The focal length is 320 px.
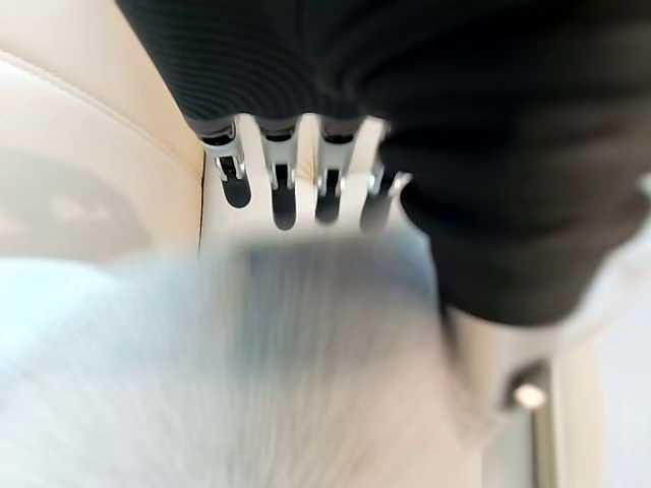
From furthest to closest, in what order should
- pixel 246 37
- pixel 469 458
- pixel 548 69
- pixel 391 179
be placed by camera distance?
pixel 391 179 > pixel 469 458 > pixel 246 37 > pixel 548 69

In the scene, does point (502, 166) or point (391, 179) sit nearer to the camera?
point (502, 166)

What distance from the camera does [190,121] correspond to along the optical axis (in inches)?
4.53

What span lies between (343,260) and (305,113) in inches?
1.86

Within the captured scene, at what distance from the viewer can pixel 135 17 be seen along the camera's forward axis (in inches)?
2.76

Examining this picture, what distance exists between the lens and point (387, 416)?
0.314 feet

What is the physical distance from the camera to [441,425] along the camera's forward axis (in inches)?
3.77

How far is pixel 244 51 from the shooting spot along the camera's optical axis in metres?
0.069

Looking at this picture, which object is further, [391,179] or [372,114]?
[391,179]

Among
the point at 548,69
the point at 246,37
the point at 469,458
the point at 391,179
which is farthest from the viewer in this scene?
the point at 391,179

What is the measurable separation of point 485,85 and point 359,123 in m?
0.082

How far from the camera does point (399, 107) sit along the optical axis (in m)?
0.064

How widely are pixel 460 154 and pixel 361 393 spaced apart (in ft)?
0.238

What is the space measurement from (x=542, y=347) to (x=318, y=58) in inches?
3.21

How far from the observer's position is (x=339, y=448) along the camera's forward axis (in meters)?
0.098

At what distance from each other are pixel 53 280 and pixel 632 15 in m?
0.227

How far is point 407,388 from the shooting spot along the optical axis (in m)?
0.096

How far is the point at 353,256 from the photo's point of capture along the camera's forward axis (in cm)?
10.8

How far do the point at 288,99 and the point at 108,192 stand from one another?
0.295 metres

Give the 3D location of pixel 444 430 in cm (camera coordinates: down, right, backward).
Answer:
(5.0, 3.3, -9.5)

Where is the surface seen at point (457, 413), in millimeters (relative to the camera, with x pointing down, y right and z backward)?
(46, 38, -97)

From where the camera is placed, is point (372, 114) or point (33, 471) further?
point (33, 471)

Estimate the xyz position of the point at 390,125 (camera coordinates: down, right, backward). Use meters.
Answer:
(-0.031, 0.013, -0.071)
